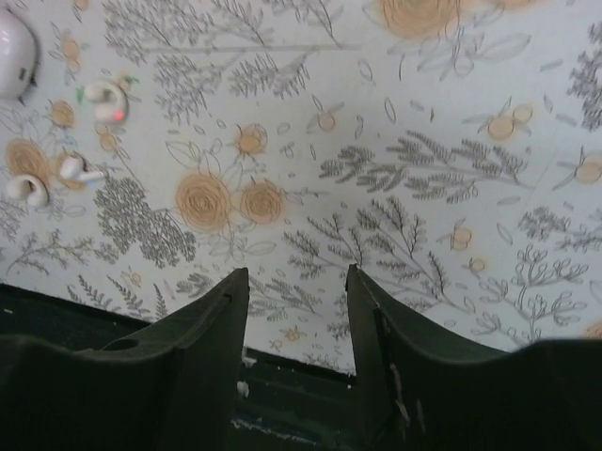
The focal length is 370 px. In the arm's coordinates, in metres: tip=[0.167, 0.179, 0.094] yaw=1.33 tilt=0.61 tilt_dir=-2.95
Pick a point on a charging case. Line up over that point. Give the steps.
Charging case: pixel (17, 42)
Going straight down, the gripper lands at: (337, 219)
Offset right in the picture ~ -0.198 m
Offset up in the picture ~ 0.103 m
Picture right, in the arm's axes = (cos(yaw), sin(yaw)) = (cos(1.33), sin(1.33)) = (0.238, 0.971)
Picture up, in the arm's axes = (-sin(yaw), cos(yaw)) = (-0.971, 0.238)
Move = offset right * picture right + offset up * picture up = -0.198 * (0.238, 0.971) + 0.103 * (-0.971, 0.238) = (-0.147, -0.168) m
New position = tip + move = (0.167, 0.179) + (-0.147, -0.168) = (0.020, 0.011) m
Distance to move = sqrt((-0.147)**2 + (-0.168)**2) = 0.223 m
Lined up already (within 0.02 m)? 0.223 >= 0.02, so no
